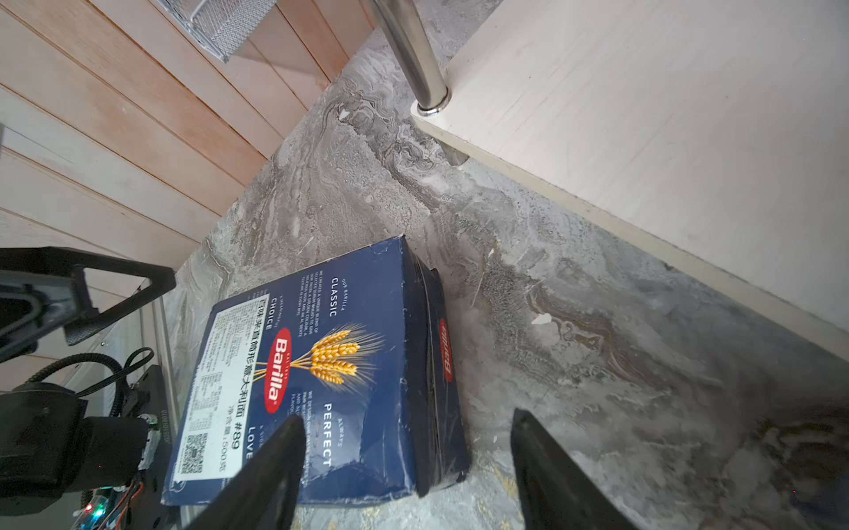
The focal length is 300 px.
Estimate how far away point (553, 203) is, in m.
0.231
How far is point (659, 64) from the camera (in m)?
0.165
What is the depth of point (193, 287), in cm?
44.8
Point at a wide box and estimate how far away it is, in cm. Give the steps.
Position in the image: (328, 346)
Edges: (284, 277), (319, 504)
Size in the image = √((319 − 284)² + (504 − 277)²) = 230 px
Actual size ≈ 14.3 cm
Distance from the camera = focal length × actual size / size in the image = 300 × 14.3 / 230 = 18.7 cm
